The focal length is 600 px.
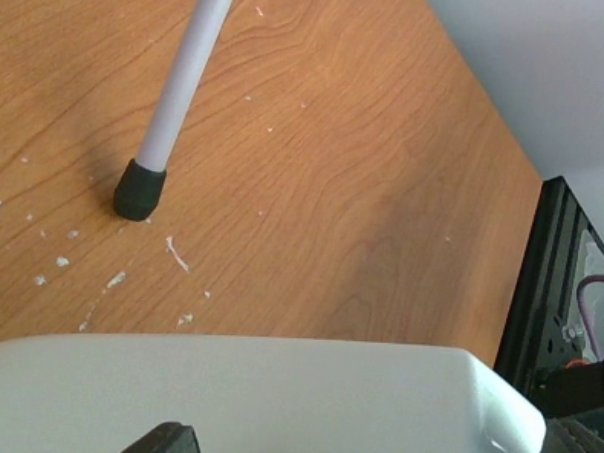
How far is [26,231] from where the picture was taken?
25.6 centimetres

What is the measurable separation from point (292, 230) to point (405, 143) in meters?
0.17

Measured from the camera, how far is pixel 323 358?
0.11 m

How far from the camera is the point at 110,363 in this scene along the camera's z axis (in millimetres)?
151

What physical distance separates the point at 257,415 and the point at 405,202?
1.174 feet

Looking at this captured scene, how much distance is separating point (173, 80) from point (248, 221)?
0.10 metres

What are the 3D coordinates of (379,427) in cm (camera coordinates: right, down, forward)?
(1.3, 3.3, 9.6)

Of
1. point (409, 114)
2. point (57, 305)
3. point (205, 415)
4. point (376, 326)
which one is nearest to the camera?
point (205, 415)

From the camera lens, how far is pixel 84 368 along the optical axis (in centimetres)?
15.6

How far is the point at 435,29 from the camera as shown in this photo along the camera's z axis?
1.936ft

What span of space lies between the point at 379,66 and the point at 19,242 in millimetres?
330

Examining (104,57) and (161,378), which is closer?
(161,378)

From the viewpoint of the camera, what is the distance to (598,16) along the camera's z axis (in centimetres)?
57.4

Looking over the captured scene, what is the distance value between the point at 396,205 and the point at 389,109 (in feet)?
0.28

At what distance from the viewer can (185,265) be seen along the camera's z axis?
0.993 ft

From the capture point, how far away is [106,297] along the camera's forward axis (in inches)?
10.60

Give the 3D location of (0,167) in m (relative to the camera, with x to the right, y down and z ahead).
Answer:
(-0.124, -0.024, 0.259)

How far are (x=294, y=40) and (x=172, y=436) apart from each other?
0.38m

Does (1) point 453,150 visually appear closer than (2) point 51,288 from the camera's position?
No

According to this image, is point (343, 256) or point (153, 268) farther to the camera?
point (343, 256)

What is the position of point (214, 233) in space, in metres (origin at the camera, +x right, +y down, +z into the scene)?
(-0.045, 0.004, 0.322)

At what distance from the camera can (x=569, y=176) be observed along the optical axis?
2.246 ft

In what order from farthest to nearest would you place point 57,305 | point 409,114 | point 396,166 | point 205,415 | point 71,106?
point 409,114, point 396,166, point 71,106, point 57,305, point 205,415
